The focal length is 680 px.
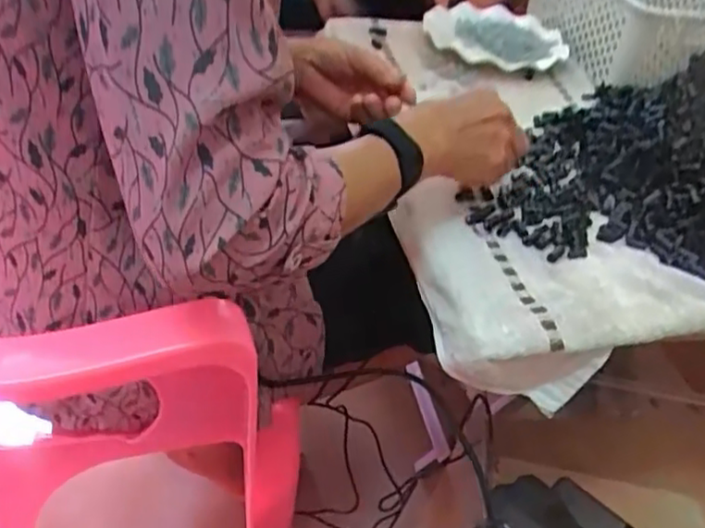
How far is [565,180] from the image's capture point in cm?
70.3

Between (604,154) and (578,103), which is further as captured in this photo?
(578,103)

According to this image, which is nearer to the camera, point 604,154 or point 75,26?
point 75,26

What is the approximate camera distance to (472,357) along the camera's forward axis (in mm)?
525

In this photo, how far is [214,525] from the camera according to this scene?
33.92 inches

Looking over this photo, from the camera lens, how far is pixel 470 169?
1.951 ft

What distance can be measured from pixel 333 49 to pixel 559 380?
0.400 m

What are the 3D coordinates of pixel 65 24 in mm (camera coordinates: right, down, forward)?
(-175, -145, 414)

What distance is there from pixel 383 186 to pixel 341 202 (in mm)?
56

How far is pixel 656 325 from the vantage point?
1.792 ft

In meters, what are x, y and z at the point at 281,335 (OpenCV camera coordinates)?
(-0.068, 0.068, 0.638)

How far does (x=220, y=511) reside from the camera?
867mm

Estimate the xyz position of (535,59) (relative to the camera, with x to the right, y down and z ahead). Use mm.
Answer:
(223, -249, 878)

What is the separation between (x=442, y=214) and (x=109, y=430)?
37.3 cm

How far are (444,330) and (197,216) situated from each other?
241 millimetres

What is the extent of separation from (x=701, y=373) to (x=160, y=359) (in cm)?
63.3

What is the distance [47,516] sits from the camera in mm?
814

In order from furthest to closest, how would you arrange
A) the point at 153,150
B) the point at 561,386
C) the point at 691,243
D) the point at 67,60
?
the point at 691,243 → the point at 561,386 → the point at 67,60 → the point at 153,150

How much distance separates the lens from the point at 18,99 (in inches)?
17.62

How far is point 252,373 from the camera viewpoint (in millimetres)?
523

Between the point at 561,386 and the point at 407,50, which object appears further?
the point at 407,50

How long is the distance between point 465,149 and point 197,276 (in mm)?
270

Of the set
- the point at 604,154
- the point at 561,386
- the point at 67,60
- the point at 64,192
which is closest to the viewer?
the point at 67,60
